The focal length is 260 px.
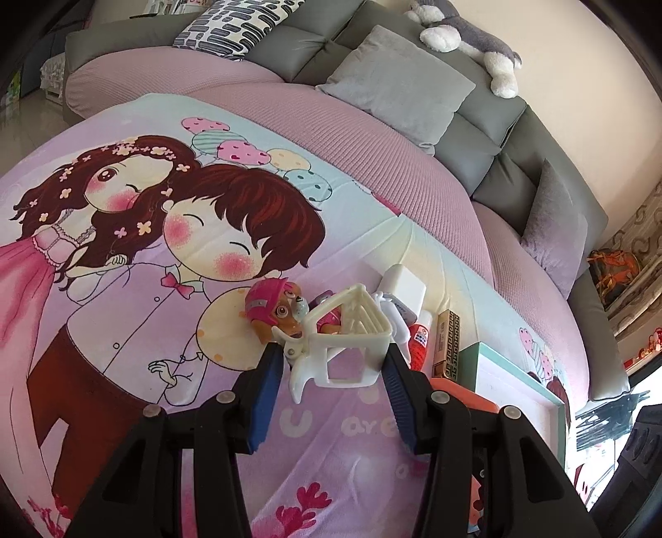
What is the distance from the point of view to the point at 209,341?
145 mm

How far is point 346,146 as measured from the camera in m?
0.411

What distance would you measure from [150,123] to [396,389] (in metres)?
0.367

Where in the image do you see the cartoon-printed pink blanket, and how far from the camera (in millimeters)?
(123, 314), 122 millimeters

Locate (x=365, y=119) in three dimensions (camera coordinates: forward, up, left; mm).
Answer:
(563, 435, -94)

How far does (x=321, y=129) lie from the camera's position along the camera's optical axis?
413 mm

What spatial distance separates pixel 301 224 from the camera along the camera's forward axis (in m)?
0.230

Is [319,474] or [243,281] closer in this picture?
[319,474]

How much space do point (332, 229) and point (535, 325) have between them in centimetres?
52.7

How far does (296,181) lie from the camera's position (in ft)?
0.864

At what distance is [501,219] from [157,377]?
38.76 inches

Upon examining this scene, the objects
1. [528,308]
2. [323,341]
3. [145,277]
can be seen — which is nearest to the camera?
[323,341]

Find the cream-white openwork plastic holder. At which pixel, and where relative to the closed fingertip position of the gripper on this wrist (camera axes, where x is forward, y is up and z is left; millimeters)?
(346, 340), offset (-31, 13, -7)

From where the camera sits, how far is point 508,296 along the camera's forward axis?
45.3 centimetres

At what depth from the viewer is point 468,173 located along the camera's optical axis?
2.492 ft

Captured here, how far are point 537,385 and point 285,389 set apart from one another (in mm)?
333

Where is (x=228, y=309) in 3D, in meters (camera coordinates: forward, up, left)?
(0.162, -0.017, 0.069)

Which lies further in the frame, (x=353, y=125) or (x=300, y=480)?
(x=353, y=125)

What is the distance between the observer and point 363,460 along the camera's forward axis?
0.143 m
